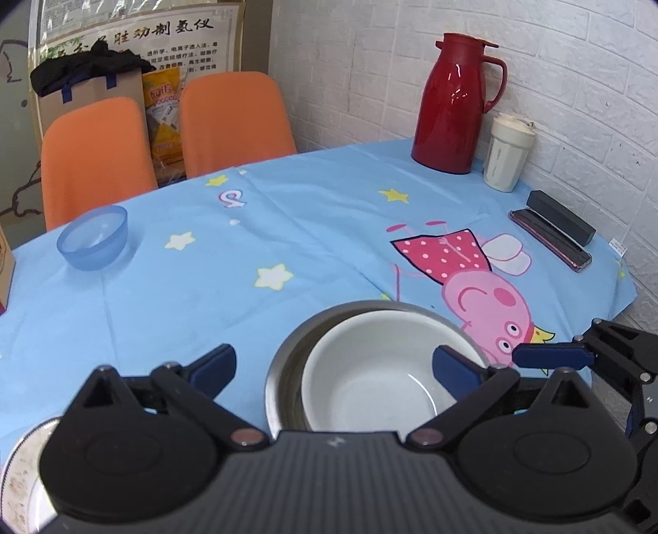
Question: how much behind the steel bowl seen at (280,370) is the red thermos jug seen at (452,103)
Use a full sentence.
Answer: Along the optical axis, the red thermos jug seen at (452,103) is offset behind the steel bowl seen at (280,370) by 12.5 in.

Question: Which is further off, the white cup seen at (507,152) or point (377,314)? Use a full sentence.
Answer: In terms of distance to the camera, between the white cup seen at (507,152) and point (377,314) the larger belongs to the white cup seen at (507,152).

Question: If you stretched a string from the white bowl seen at (370,370) straight to the steel bowl seen at (280,370), how long would it be? Use a full sentence.
Answer: Measured in 3D, the distance from the white bowl seen at (370,370) to the steel bowl seen at (280,370) is 2.7 in.

